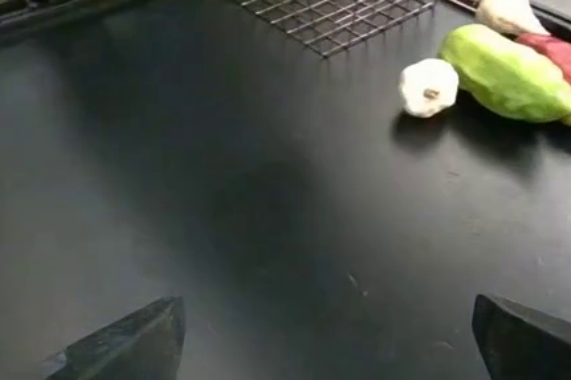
How much jaw opening does the white garlic at pixel (428, 86) require?
A. 1.1 cm
B. 4.3 cm
C. 0.5 cm
D. 2.2 cm
B. 4.3 cm
How far does the white garlic at pixel (428, 86) sit from the green vegetable at pixel (510, 78)?
A. 6.1 cm
B. 23.2 cm
C. 11.9 cm
A. 6.1 cm
Range to the green vegetable?
A. 62.9 cm
B. 32.3 cm
B. 32.3 cm
